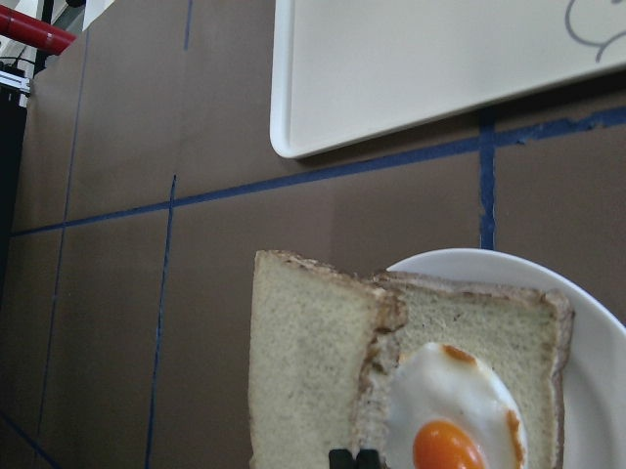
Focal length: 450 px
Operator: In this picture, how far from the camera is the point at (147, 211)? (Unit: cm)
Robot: Close to 61.3 cm.
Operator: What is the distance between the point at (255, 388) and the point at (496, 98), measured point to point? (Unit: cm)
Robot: Just about 21.7 cm.
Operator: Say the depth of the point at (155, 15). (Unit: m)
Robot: I'd say 0.678 m.
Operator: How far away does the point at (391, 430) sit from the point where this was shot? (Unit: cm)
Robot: It's roughly 26.7 cm from the lens.
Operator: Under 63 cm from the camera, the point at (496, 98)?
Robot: yes
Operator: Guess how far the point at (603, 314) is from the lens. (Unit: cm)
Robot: 20.6 cm.
